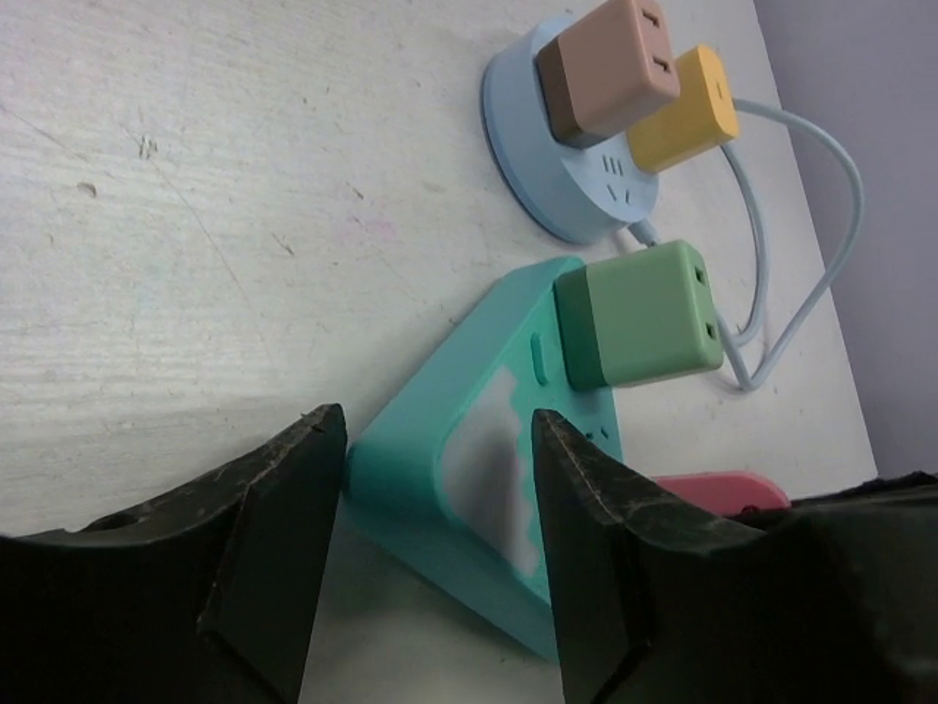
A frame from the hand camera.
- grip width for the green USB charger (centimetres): 4.7
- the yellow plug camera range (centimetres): 25.3
